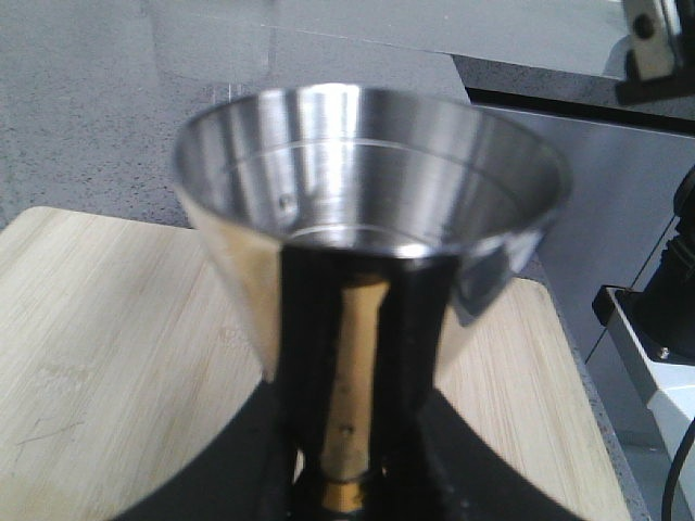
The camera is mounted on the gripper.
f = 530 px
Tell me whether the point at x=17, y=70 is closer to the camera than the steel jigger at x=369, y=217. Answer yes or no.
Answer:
No.
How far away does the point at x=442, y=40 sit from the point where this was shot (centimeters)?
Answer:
It's roughly 74.8 cm from the lens.
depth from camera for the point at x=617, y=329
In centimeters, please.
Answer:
46.1 cm.
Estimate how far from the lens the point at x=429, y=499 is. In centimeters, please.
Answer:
Roughly 7.1 cm from the viewpoint.
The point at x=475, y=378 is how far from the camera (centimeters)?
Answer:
The point at x=475, y=378 sits about 23.2 cm away.
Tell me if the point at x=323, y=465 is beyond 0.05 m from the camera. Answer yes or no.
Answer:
Yes.
